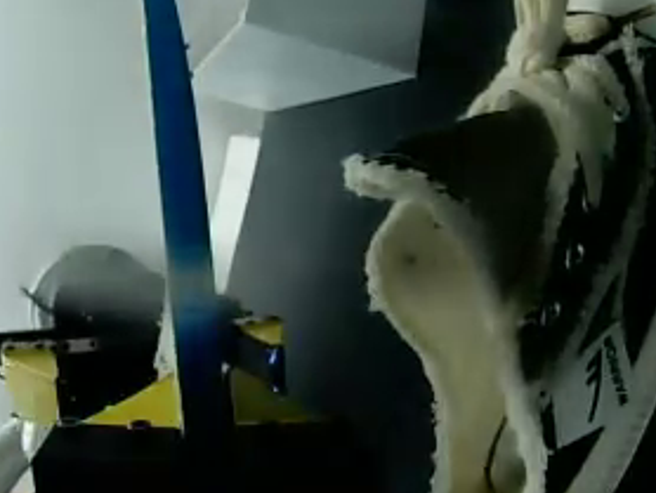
Operator: I want to know how far the point at <109, 161> is from the point at <215, 126>. Use centimetres. Use a full sentence.
Robot: The Euclidean distance from the point at <109, 161> to the point at <215, 126> measures 36 cm.
Operator: Based on this photo, what's the distance between the point at <239, 208> and the point at <130, 121>? Use centimetres. Use a full sentence.
Robot: The point at <239, 208> and the point at <130, 121> sit about 46 cm from each other.
Operator: Distance from the point at <79, 439> to the point at <251, 64>? Use centimetres. Use a full sentence.
Robot: The vector from the point at <251, 64> to the point at <79, 439> has a length of 40 cm.
Operator: How far away from the viewer does the point at <251, 64> sit? Use centimetres. Use a full sentence.
Robot: The image puts the point at <251, 64> at a depth of 42 cm.
Operator: For this image, determine the depth of the point at <215, 126>. Use centimetres. Use a full sentence.
Robot: The point at <215, 126> sits 152 cm from the camera.
Operator: Camera-to-point at <79, 439> range? Use centimetres. Use a full sentence.
Robot: The estimated depth of the point at <79, 439> from the camera is 7 cm.
